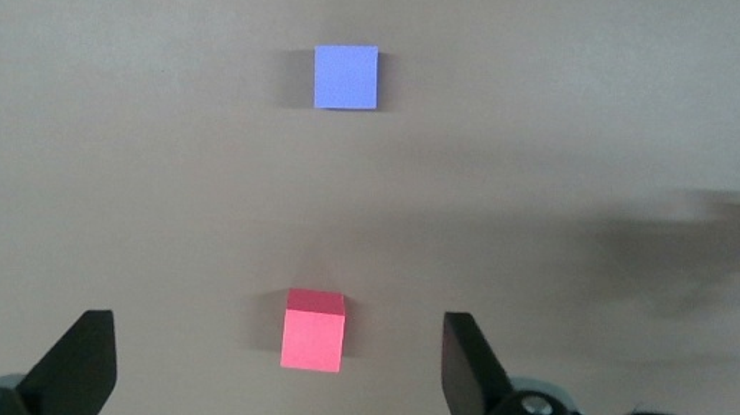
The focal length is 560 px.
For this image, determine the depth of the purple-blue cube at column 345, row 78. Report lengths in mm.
approx. 539 millimetres
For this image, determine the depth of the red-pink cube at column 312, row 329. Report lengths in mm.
approx. 560 millimetres
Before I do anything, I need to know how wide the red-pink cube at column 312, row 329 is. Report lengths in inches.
approx. 2.4 inches
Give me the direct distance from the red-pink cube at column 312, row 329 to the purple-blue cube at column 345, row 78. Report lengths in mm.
approx. 254 millimetres
